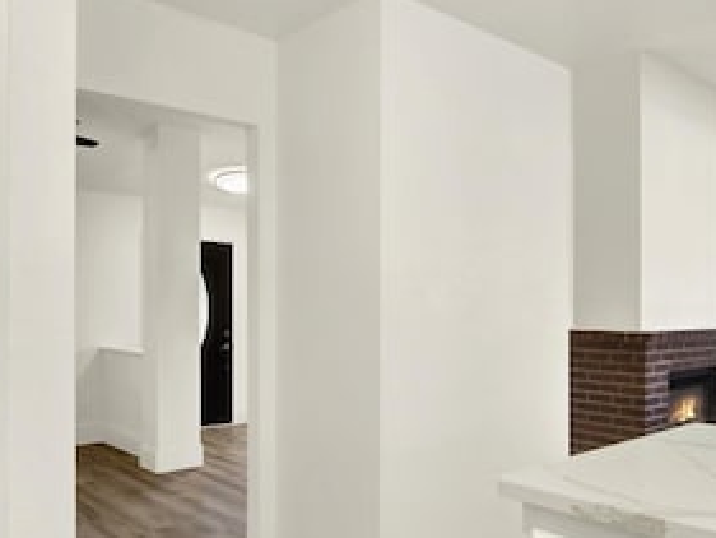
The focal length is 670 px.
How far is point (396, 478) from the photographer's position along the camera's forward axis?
2539 millimetres

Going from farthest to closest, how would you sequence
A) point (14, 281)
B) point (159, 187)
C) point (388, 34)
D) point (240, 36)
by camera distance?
point (159, 187), point (240, 36), point (388, 34), point (14, 281)

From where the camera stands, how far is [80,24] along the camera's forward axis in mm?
2824

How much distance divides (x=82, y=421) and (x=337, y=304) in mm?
5003

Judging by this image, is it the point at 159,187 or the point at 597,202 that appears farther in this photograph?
the point at 159,187

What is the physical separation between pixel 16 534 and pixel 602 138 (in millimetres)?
2858

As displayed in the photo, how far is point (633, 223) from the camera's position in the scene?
10.3ft

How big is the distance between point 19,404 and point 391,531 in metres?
1.31

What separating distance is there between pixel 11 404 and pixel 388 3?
71.9 inches

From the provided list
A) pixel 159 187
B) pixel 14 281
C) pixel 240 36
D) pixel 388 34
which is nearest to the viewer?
pixel 14 281

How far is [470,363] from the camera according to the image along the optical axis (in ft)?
9.24

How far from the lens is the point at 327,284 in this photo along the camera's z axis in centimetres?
283

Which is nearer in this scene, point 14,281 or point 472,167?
point 14,281

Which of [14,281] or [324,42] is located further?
[324,42]

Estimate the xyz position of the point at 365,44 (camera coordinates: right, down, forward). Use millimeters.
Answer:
(62, -851, 2701)

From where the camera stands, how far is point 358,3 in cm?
276

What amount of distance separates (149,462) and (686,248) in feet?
14.4

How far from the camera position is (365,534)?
8.32 ft

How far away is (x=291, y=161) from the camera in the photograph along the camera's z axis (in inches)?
122

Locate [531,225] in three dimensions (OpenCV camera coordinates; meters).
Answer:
(0.83, -0.20, 3.08)

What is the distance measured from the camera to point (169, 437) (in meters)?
5.62

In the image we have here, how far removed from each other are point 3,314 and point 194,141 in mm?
3904

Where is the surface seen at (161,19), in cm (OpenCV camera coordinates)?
(-73, -98, 299)
